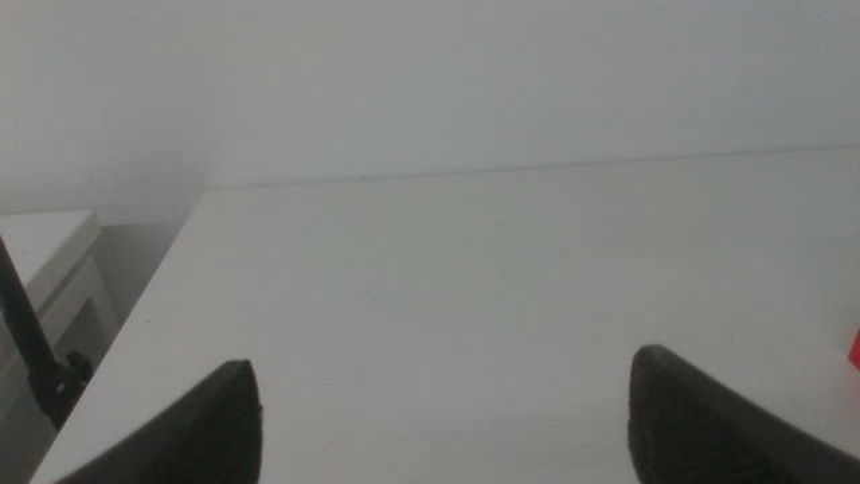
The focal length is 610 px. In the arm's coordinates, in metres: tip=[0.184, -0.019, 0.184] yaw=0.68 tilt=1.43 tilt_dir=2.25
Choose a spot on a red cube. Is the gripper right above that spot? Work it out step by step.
Red cube: at (856, 351)
Going straight down, the gripper lands: below the image
Offset right in the image: about 0.251 m
Offset up in the image: about 0.199 m
Image right, in the arm's axes = (cos(yaw), sin(yaw)) = (cos(0.68), sin(0.68)) = (0.778, 0.629)
Image up, in the arm's axes = (-sin(yaw), cos(yaw)) = (-0.629, 0.778)
Move = offset right * image right + offset up * image up = 0.251 * (0.778, 0.629) + 0.199 * (-0.629, 0.778) = (0.070, 0.313) m
Target = tip + move = (0.184, -0.019) + (0.070, 0.313) = (0.254, 0.294) m
Length of the move = sqrt(0.070^2 + 0.313^2) = 0.321 m
Lined up (within 0.02 m)? 0.321 >= 0.02, so no
